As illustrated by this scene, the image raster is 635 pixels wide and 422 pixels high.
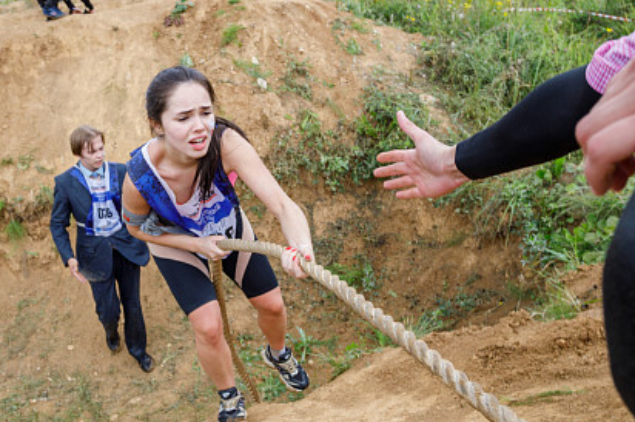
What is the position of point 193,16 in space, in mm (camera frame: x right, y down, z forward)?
(-1499, -2393, 7159)

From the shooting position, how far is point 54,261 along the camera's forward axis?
6.50 meters

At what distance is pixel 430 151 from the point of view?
1396 millimetres

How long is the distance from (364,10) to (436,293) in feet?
15.4

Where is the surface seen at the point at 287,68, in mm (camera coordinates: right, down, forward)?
(-332, -1659, 6701)

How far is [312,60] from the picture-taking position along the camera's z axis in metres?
6.79

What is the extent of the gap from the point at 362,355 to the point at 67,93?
4.67 metres

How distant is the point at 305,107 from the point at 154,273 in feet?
8.07

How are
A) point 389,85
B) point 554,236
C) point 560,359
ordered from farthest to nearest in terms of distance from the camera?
point 389,85, point 554,236, point 560,359

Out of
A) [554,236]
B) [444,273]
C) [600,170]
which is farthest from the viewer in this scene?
[444,273]

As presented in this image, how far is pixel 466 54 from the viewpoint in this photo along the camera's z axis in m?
6.59

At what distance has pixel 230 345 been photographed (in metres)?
3.81

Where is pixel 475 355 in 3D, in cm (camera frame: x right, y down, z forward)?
(97, 88, 345)

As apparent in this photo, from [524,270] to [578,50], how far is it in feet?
9.27

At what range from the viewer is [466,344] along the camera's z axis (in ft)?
12.0

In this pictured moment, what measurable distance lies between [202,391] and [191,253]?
252cm

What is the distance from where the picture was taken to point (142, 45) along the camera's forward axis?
7052 millimetres

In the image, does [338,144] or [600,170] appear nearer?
[600,170]

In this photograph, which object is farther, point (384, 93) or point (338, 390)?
point (384, 93)

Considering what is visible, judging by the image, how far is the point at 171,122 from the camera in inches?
122

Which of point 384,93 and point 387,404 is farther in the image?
point 384,93

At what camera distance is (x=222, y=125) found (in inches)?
132

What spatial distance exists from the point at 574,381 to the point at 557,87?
2.05 metres
